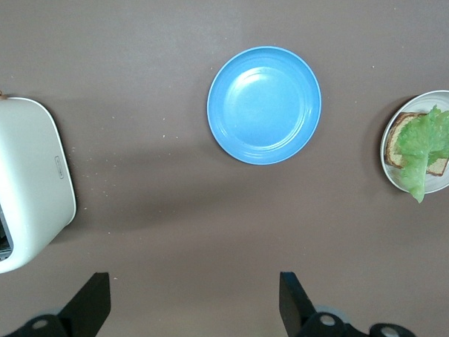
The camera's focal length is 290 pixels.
Of the blue plate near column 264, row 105 and the white toaster, the one the claw is nearest to is the white toaster.
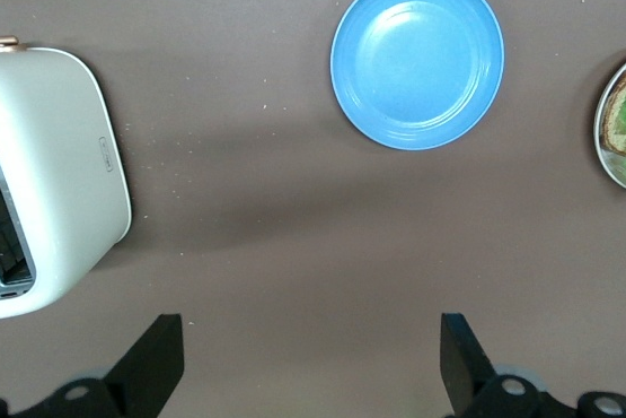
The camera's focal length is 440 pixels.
Of the toaster and the blue plate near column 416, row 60, the one the claw is nearest to is the toaster.
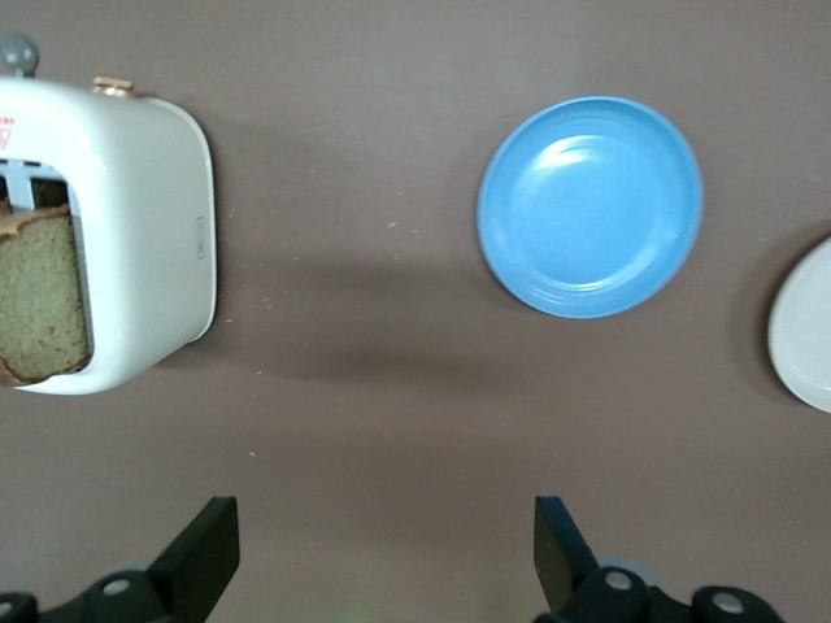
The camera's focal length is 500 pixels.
Of the toaster and the blue plate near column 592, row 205, the one the claw is nearest to is the toaster.
